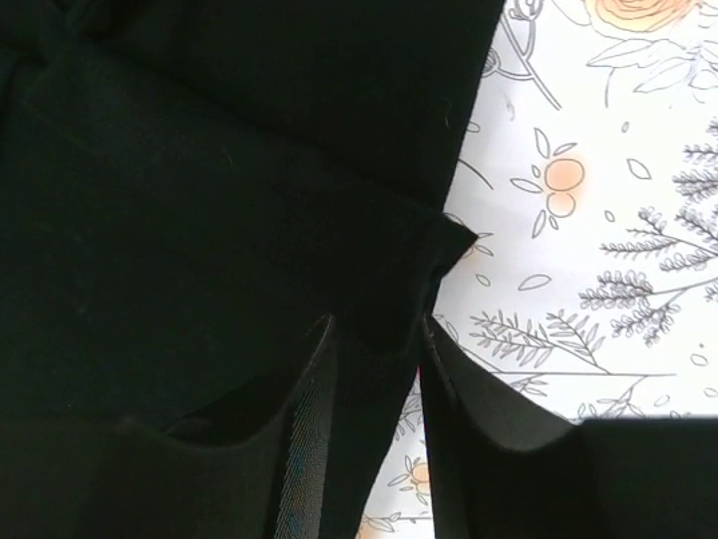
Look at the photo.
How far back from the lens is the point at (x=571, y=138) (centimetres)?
roughly 16.8 centimetres

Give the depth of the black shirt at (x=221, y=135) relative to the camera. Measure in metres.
roughly 0.175 metres

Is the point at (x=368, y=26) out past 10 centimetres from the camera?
yes

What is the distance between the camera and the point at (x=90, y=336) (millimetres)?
roughly 209 millimetres

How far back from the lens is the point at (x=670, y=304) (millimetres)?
roughly 183 millimetres

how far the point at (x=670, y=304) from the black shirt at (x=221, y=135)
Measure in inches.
roughly 6.6 inches

